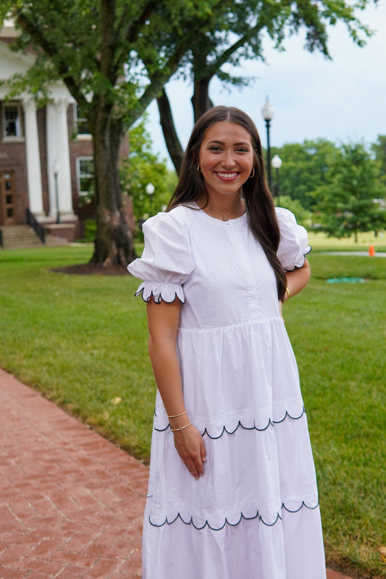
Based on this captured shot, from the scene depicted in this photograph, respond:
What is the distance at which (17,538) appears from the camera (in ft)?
11.6

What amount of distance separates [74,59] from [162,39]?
3891 millimetres

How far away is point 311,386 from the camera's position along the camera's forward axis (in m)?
5.88

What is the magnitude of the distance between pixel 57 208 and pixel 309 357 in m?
28.3

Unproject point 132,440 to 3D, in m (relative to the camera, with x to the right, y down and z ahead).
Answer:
(-0.44, 1.11, 4.81)

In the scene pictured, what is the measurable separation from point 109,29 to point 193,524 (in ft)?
45.8

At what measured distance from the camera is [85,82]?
15945 mm

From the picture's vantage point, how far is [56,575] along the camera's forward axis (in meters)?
3.13

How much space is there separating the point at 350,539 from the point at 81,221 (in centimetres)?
3309

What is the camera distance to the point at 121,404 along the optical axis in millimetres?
5617

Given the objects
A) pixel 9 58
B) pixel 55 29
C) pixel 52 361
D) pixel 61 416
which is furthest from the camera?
pixel 9 58

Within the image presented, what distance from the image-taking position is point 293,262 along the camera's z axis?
2.61 meters

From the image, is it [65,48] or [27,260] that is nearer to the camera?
[65,48]

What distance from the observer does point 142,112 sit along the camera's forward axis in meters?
16.5

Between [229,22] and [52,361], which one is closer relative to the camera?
[52,361]

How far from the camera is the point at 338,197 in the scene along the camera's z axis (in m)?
41.3

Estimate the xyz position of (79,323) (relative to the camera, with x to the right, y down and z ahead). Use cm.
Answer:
(-163, 49, 938)

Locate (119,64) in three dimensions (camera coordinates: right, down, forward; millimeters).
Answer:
(-1753, -5353, 15484)

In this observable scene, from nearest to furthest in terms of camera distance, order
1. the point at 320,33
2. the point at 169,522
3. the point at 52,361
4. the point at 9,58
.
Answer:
1. the point at 169,522
2. the point at 52,361
3. the point at 320,33
4. the point at 9,58

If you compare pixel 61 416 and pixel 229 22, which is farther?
pixel 229 22

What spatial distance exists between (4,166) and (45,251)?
1015cm

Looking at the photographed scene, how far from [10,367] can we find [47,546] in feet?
13.1

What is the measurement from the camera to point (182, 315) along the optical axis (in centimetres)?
228
